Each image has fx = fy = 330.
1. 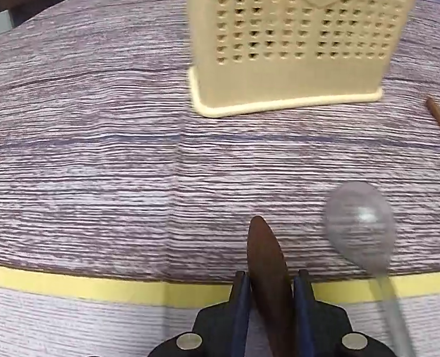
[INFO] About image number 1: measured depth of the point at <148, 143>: 18.5 cm.
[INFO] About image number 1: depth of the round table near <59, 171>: 17.6 cm.
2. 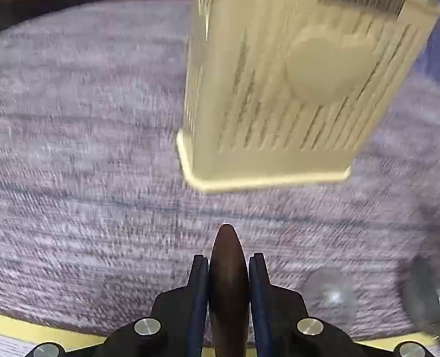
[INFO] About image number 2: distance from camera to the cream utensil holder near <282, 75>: 16.7 cm.
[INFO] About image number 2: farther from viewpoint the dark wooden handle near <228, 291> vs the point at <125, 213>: The point at <125, 213>.
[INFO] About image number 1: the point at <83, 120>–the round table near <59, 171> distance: 4.4 cm.
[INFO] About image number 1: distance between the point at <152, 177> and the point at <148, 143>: 2.6 cm.
